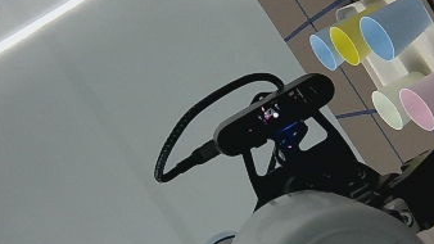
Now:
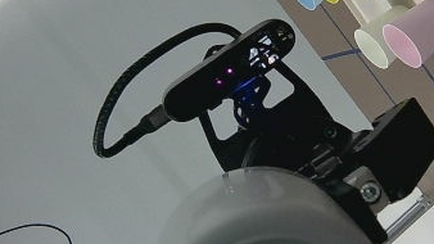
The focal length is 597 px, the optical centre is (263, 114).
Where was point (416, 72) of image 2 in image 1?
[429, 135]
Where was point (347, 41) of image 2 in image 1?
[362, 102]
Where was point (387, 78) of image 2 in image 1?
[399, 140]
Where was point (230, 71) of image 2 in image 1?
[276, 115]
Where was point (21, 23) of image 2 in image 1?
[46, 62]
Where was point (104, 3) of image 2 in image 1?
[127, 49]
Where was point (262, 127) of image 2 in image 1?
moved
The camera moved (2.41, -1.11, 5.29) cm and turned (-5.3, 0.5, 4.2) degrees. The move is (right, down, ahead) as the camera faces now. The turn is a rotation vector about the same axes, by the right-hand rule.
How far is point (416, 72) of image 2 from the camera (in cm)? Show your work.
In image 1: (429, 135)
Lens distortion: small
With the camera's turn undone = (429, 135) rotated by (5.3, -0.5, -4.2) degrees = (423, 68)
Shift in x = 423 - 416 = 7 px, too small to triangulate
Estimated depth ≈ 108.7 cm
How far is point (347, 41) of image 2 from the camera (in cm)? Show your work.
In image 1: (362, 102)
Lens distortion: small
With the camera's turn undone = (362, 102) rotated by (5.3, -0.5, -4.2) degrees = (354, 40)
Shift in x = 354 - 347 = 7 px, too small to triangulate
Estimated depth ≈ 127.3 cm
